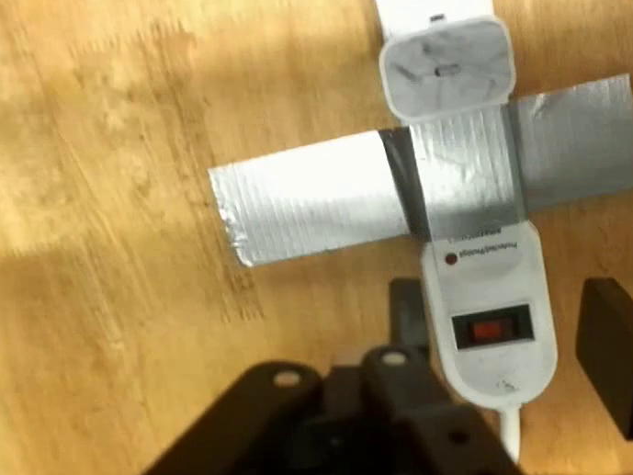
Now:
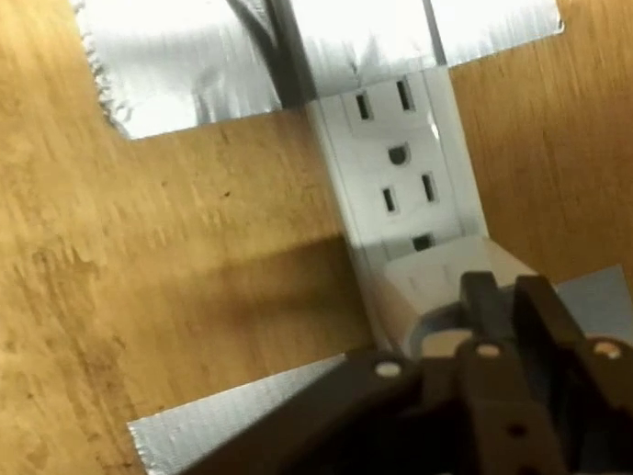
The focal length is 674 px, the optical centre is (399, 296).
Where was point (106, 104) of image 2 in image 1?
out of view
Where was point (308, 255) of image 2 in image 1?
[353, 43]
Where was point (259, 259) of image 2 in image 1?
[315, 41]
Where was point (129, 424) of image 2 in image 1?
[210, 170]
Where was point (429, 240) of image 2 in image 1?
[443, 18]
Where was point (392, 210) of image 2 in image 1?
out of view
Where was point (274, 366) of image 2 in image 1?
[321, 134]
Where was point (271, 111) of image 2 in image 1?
out of view
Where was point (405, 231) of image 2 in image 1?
[423, 9]
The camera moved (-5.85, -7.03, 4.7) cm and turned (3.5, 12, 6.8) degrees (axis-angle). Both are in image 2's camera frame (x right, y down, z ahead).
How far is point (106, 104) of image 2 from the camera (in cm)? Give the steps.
Match in image 1: out of view, so can't triangulate
Estimated depth ≈ 21.4 cm
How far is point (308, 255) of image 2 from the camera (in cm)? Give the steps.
Match in image 1: (353, 43)
Lens distortion: small
Corrected for the turn = (353, 43) rotated by (-3.5, -12, -6.8) degrees = (181, 95)
Disparity in y = 95 - 255 = -160 px
Pixels from centre = 95 - 296 = -201 px
Depth = (focal length · move down - pixels from centre · move ahead) / disparity = (674 · (-7.03) - (-201) · 4.7) / (-160) = (-4738.22 - (-944.7)) / (-160) = -3793.52 / (-160) = 23.7 cm
